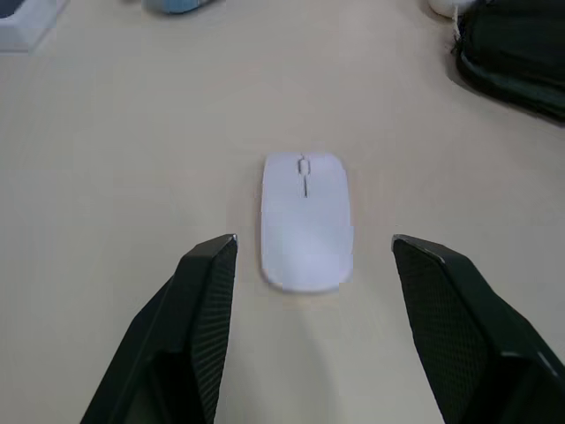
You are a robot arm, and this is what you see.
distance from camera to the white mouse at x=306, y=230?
203 mm
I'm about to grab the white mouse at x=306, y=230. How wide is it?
53 mm
